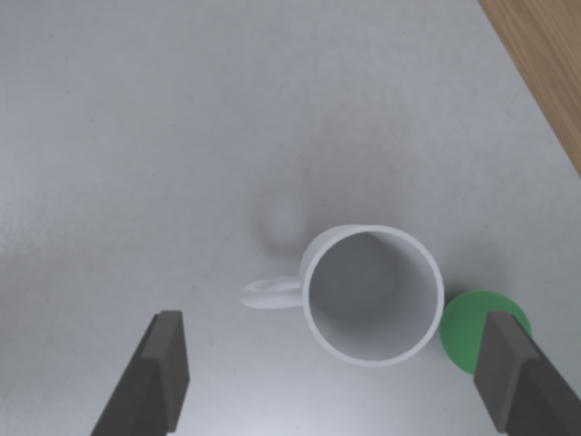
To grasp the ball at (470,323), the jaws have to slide right.
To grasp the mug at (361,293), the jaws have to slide right.
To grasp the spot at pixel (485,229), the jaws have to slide right.
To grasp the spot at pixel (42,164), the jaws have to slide left.
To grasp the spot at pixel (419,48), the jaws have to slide right.
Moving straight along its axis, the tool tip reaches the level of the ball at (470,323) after 5.4 inches.
